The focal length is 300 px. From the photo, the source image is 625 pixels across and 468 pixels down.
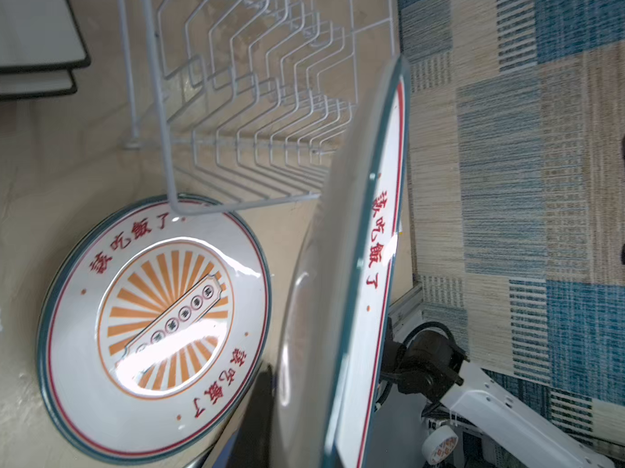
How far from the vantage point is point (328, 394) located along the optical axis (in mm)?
67

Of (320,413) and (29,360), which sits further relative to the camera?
(29,360)

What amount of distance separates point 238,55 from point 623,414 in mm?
876

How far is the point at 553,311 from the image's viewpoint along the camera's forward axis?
66.3cm

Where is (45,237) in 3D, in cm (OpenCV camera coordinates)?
(-19.1, 0.2, 19.8)

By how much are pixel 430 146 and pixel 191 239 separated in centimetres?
65.8

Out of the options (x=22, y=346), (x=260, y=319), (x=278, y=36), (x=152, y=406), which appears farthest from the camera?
(x=278, y=36)

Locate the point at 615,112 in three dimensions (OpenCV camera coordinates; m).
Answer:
(0.525, -0.200, 0.566)

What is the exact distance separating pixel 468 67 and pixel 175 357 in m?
0.773

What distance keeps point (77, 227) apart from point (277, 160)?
23.3 centimetres

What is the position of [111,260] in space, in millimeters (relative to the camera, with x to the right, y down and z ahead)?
(-152, 19, 214)

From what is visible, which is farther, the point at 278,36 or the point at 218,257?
the point at 278,36

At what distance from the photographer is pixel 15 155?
183 mm

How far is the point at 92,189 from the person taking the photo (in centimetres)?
22.1

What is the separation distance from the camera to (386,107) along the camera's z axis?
83 millimetres

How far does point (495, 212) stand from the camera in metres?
0.695

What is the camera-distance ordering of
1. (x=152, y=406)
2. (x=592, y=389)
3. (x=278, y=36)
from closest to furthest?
(x=152, y=406)
(x=278, y=36)
(x=592, y=389)

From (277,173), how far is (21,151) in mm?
252

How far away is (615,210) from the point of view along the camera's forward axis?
58.6cm

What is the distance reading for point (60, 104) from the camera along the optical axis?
0.202 m

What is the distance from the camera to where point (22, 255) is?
0.188m

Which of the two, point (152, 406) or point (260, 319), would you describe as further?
point (260, 319)

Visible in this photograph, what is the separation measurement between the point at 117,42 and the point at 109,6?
2.7cm
